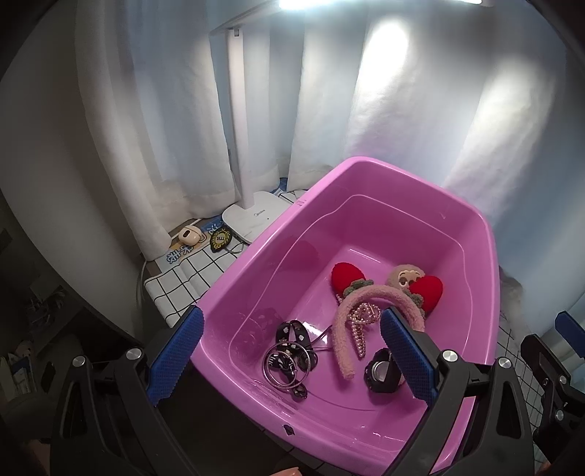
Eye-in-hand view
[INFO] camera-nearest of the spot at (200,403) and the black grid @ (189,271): black grid @ (189,271)
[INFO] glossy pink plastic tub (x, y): (471,234)
